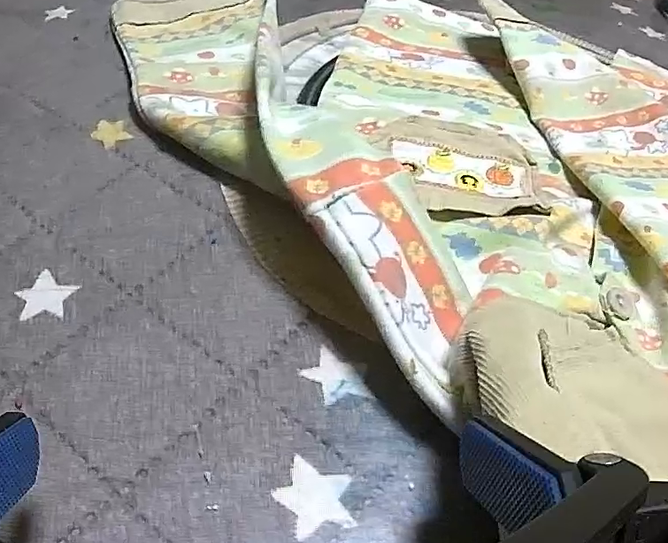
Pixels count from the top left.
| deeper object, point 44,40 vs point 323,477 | point 44,40 |
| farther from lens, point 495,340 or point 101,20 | point 101,20 |
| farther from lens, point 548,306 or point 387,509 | point 548,306 |
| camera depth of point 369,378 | 20.7cm |
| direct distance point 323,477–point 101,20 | 33.2cm |
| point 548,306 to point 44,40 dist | 32.6cm |
